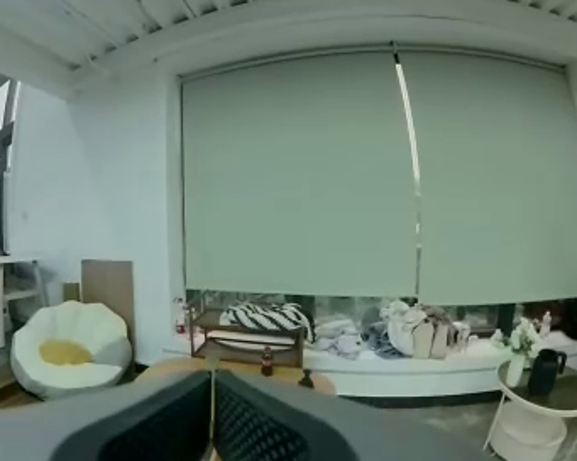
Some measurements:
Q: What is the depth value of the point at (154,144)?
A. 17.44 meters
B. 8.10 meters
C. 1.75 meters
D. 3.76 meters
A: C
Q: Give the depth of the point at (117,39) relative to the camera.
A. 0.73 meters
B. 0.15 meters
C. 0.33 meters
D. 1.60 meters
A: D
Q: Report the point-to-point distance between the point at (197,34) and the point at (224,160).
A. 0.29 meters
B. 1.85 meters
C. 1.00 meters
D. 0.54 meters
A: C
Q: Find the real distance, not the image one, between the point at (154,144) and the point at (351,204).
A. 1.51 meters
B. 0.51 meters
C. 0.87 meters
A: A
Q: Compute the norm of the vector from the point at (371,221) to the point at (34,170).
A. 1.93 meters
B. 3.32 meters
A: B
Q: Does the gap between the lens and the point at (34,170) exceed 1 meter?
A. Yes
B. No
A: A
